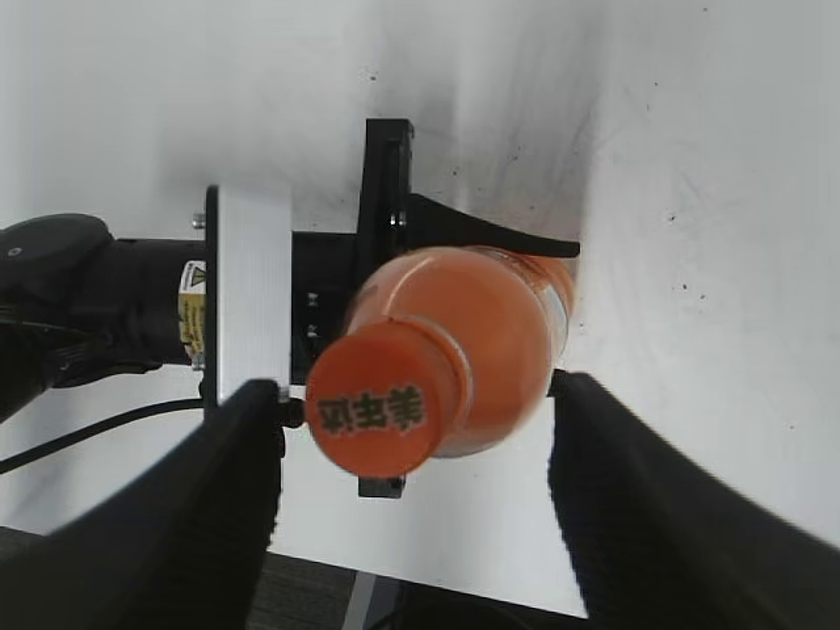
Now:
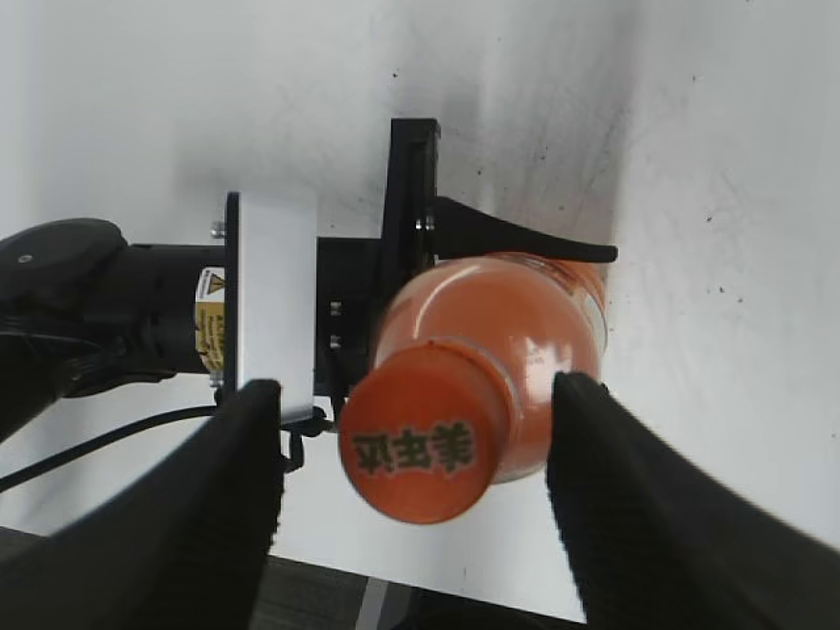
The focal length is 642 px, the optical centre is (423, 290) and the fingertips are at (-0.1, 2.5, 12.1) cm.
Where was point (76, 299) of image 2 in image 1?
[64, 291]
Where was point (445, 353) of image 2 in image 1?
[402, 328]
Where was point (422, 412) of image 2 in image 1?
[379, 378]
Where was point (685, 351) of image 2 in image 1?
[651, 345]
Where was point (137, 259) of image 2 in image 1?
[122, 253]
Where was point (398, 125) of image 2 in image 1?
[372, 125]
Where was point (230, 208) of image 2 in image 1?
[209, 199]
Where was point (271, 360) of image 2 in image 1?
[249, 346]
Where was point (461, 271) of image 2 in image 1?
[426, 259]
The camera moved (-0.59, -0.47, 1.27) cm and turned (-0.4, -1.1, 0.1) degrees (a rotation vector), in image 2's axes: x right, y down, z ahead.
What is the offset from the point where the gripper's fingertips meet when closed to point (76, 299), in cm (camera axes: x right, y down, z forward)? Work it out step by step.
In image 1: (64, 291)
Lens distortion: small
Without the rotation = (64, 291) rotated by (0.4, 1.1, -0.1) degrees = (80, 287)
Disparity in y = 287 - 299 = -12 px
Pixels from centre = 287 - 290 = -3 px
Depth = (focal length * move down - pixels from centre * move ahead) / disparity = (642 * (-0.47) - (-3) * 1.27) / (-12) = (-301.74 - (-3.81)) / (-12) = -297.93 / (-12) = 24.8 cm
Right of the camera: about -13.2 cm
Down from the camera: about 0.3 cm
From the fingertips = (right, down, depth) - fingertips = (-13.2, 0.3, 24.8) - (-0.1, 2.5, 12.1) = (-13.1, -2.2, 12.7) cm
Between the fingers? no
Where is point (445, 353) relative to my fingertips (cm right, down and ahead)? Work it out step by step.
In image 1: (402, 328)
Lens distortion: small
Without the rotation = (402, 328) rotated by (0.4, 1.1, -0.1) degrees = (414, 324)
Disparity in x = 414 - 445 = -31 px
Pixels from centre = 414 - 423 = -9 px
Depth = (focal length * move right - pixels from centre * move ahead) / disparity = (642 * (-0.59) - (-9) * 1.27) / (-31) = (-378.78 - (-11.43)) / (-31) = -367.35 / (-31) = 11.9 cm
Right of the camera = (x - centre x) * depth / focal length = (445 - 423) * 11.9 / 642 = 0.4 cm
Down from the camera = (y - centre y) * depth / focal length = (353 - 290) * 11.9 / 642 = 1.2 cm
From the fingertips = (right, down, depth) - fingertips = (0.4, 1.2, 11.9) - (-0.1, 2.5, 12.1) = (0.5, -1.3, -0.2) cm
Between the fingers? maybe
